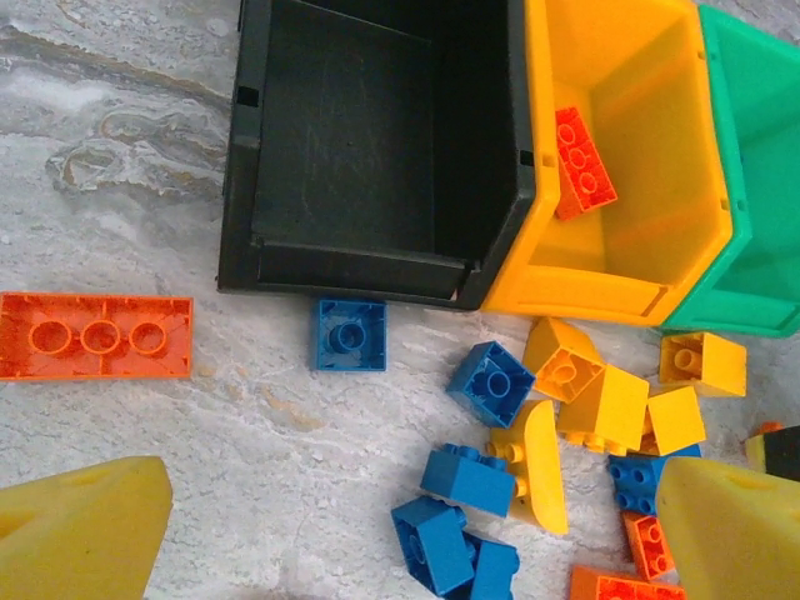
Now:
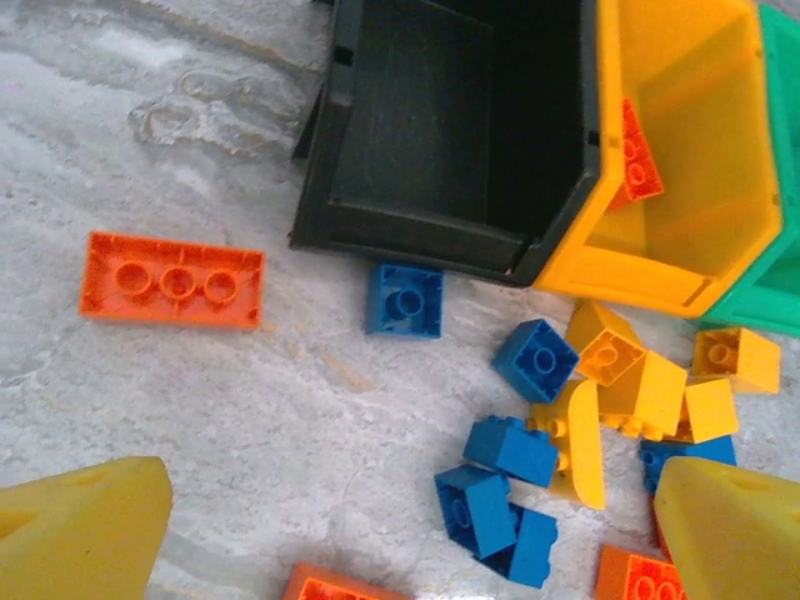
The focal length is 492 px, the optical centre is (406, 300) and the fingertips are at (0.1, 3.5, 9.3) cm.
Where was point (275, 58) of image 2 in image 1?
[203, 91]
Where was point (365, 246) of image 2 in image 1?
[297, 285]
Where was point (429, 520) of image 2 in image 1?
[388, 556]
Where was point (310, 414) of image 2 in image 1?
[256, 457]
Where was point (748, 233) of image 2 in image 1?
[699, 239]
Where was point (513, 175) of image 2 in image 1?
[455, 195]
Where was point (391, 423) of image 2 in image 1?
[343, 459]
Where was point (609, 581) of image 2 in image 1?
out of view
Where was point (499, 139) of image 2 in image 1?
[442, 157]
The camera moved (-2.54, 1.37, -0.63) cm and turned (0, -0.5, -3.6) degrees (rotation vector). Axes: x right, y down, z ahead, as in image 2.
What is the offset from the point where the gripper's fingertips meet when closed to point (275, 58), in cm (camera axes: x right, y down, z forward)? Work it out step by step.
Same point in image 1: (203, 91)
Lens distortion: small
With the camera's turn undone = (203, 91) rotated by (0, 0.5, 3.6) degrees = (221, 80)
Shift in x = 221 − 275 = -54 px
Pixels from centre = 221 − 406 = -185 px
Depth = (focal length × move right − pixels from centre × move ahead) ÷ shift = (492 × (-2.54) − (-185) × (-0.63)) ÷ (-54) = (-1249.68 − 116.55) ÷ (-54) = -1366.23 ÷ (-54) = 25.3 cm
Right of the camera ≈ -6.8 cm
Down from the camera ≈ -12.7 cm
Offset = (right, down, depth) − fingertips = (-6.8, -12.7, 25.3) − (0.1, 3.5, 9.3) = (-6.9, -16.2, 16.0) cm
Between the fingers? no
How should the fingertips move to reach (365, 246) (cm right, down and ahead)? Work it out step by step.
Same point in image 1: (297, 285)
Lens distortion: small
With the camera's turn undone = (297, 285) rotated by (0, 0.5, 3.6) degrees = (303, 278)
Shift in x = 303 − 365 = -62 px
Pixels from centre = 303 − 406 = -103 px
Depth = (focal length × move right − pixels from centre × move ahead) ÷ shift = (492 × (-2.54) − (-103) × (-0.63)) ÷ (-62) = (-1249.68 − 64.89) ÷ (-62) = -1314.57 ÷ (-62) = 21.2 cm
Right of the camera = (x − centre x) × depth ÷ focal length = (365 − 406) × 21.2 ÷ 492 = -1.8 cm
Down from the camera = (y − centre y) × depth ÷ focal length = (246 − 300) × 21.2 ÷ 492 = -2.3 cm
Offset = (right, down, depth) − fingertips = (-1.8, -2.3, 21.2) − (0.1, 3.5, 9.3) = (-1.9, -5.8, 11.9) cm
Between the fingers? no
